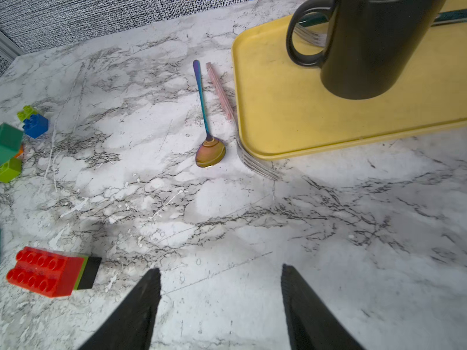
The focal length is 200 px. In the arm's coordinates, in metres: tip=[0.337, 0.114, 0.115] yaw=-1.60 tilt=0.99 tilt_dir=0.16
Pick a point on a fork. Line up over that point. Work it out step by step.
Fork: at (265, 170)
Spot straight below the gripper: (250, 283)
Offset right in the image ≈ 0.025 m
Offset up in the image ≈ 0.104 m
Image right, in the arm's axes = (cos(yaw), sin(yaw)) = (cos(-1.60), sin(-1.60)) = (-0.029, -1.000)
Image up, in the arm's axes = (-sin(yaw), cos(yaw)) = (1.000, -0.029)
Move = offset right × image right + offset up × image up = 0.025 × (-0.029, -1.000) + 0.104 × (1.000, -0.029) = (0.103, -0.028) m
New position = tip + move = (0.337, 0.114) + (0.103, -0.028) = (0.440, 0.086) m
Distance to move = √(0.103² + (-0.028)²) = 0.107 m
Lined up to begin with (within 0.02 m)? 0.107 ≥ 0.02, so no
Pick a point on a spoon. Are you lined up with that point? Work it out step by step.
Spoon: at (211, 152)
Spot straight below the gripper: (250, 283)
Offset right in the image ≈ -0.037 m
Offset up in the image ≈ 0.131 m
Image right, in the arm's axes = (cos(yaw), sin(yaw)) = (cos(-1.60), sin(-1.60)) = (-0.029, -1.000)
Image up, in the arm's axes = (-sin(yaw), cos(yaw)) = (1.000, -0.029)
Move = offset right × image right + offset up × image up = -0.037 × (-0.029, -1.000) + 0.131 × (1.000, -0.029) = (0.132, 0.033) m
New position = tip + move = (0.337, 0.114) + (0.132, 0.033) = (0.469, 0.147) m
Distance to move = √(0.132² + 0.033²) = 0.136 m
Lined up (within 0.02 m)? 0.136 ≥ 0.02, so no
